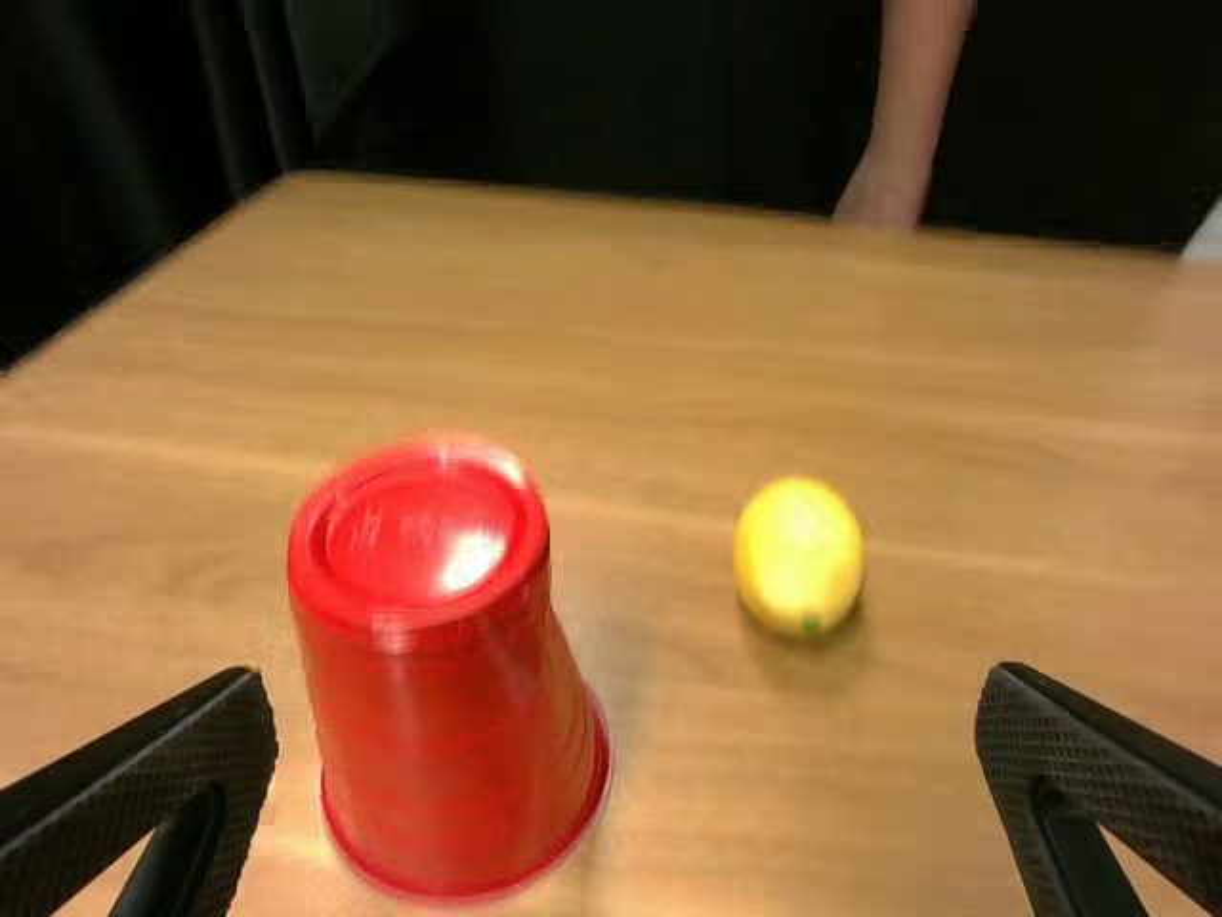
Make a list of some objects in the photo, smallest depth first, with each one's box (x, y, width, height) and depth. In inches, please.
- red plastic cup: [288, 441, 323, 457], 7.1 in
- yellow lemon: [735, 478, 128, 158], 10.5 in

